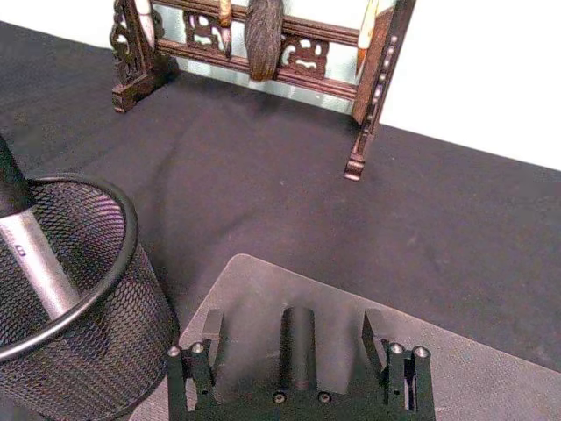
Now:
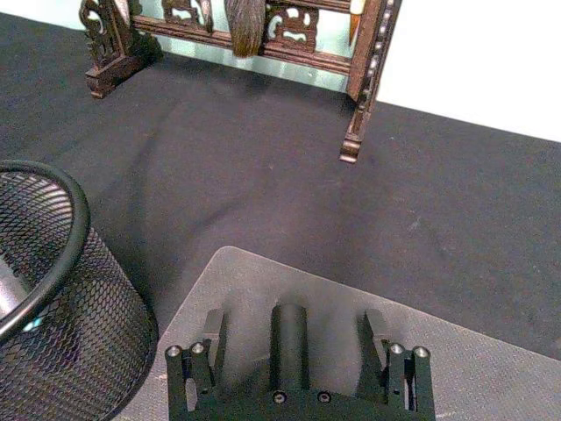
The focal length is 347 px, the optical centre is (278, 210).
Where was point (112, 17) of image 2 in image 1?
[138, 40]
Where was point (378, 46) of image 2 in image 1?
[382, 78]
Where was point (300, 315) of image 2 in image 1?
[308, 317]
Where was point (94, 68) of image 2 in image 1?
[119, 86]
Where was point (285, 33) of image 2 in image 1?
[297, 61]
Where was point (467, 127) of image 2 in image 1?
[462, 151]
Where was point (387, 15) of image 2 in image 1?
[390, 50]
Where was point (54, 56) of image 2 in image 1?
[79, 72]
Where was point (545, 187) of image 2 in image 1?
[532, 208]
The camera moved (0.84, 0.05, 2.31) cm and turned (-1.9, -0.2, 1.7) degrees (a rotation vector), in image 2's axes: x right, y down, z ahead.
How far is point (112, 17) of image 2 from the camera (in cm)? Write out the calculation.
Same point in image 1: (138, 40)
Lens distortion: small
With the camera's turn undone = (138, 40) rotated by (1.9, 0.2, -1.7) degrees = (132, 30)
Parallax in x = 132 - 112 = 20 px
Pixels from centre = 132 - 278 = -146 px
Depth = (focal length * move right - pixels from centre * move ahead) / parallax = (347 * 0.84 - (-146) * 2.31) / 20 = (291.48 - (-337.26)) / 20 = 628.74 / 20 = 31.4 cm
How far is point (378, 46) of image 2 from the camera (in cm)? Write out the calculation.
Same point in image 1: (382, 78)
Lens distortion: small
With the camera's turn undone = (382, 78) rotated by (1.9, 0.2, -1.7) degrees = (381, 61)
Parallax in y = 61 - 46 = 15 px
Pixels from centre = 61 - 210 = -149 px
Depth = (focal length * move down - pixels from centre * move ahead) / parallax = (347 * 0.05 - (-149) * 2.31) / 15 = (17.35 - (-344.19)) / 15 = 361.54 / 15 = 24.1 cm
